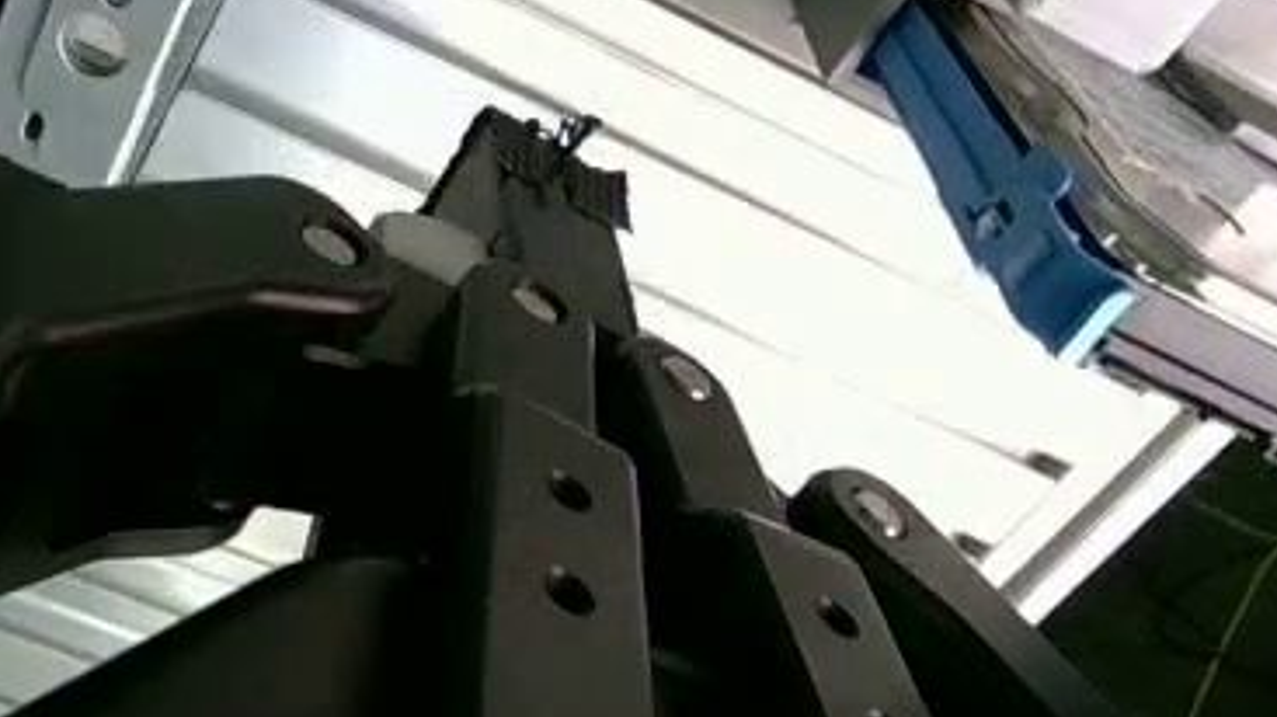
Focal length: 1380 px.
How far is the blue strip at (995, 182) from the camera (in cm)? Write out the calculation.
Actual size ≈ 2.2 cm
Edges: (949, 209), (1052, 151)
Apparent size = √((1052 - 949)² + (209 - 151)²) = 118 px
Depth = focal length · actual size / apparent size = 1380 · 2.2 / 118 = 25.7 cm
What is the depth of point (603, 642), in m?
0.081
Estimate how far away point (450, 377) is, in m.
0.107
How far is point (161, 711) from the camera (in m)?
0.073
